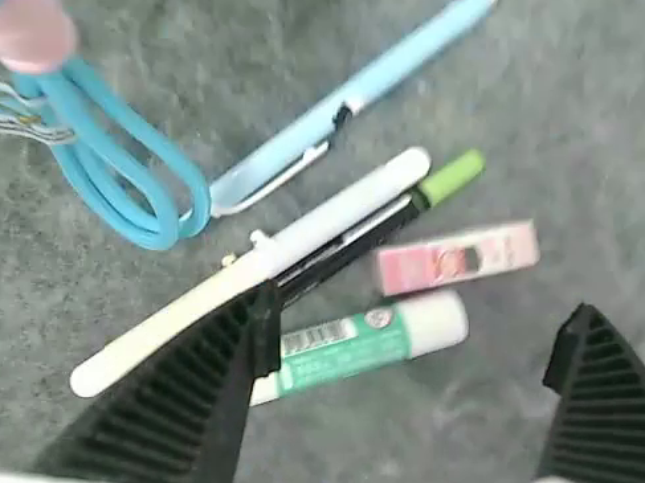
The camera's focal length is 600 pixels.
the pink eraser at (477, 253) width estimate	1.7 centimeters
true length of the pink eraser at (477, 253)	6.2 centimeters
